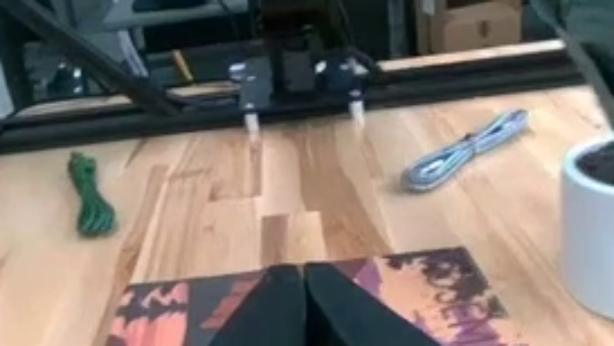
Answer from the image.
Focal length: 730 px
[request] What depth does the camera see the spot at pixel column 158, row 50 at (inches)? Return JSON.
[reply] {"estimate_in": 43.1}
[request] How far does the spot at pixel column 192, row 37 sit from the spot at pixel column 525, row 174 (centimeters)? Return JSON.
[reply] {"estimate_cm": 64.5}
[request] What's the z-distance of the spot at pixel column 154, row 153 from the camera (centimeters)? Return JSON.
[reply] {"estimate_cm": 70.3}
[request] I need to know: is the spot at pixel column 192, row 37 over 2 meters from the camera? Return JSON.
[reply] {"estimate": false}
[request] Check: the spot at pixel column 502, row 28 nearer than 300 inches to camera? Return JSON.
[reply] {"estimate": true}
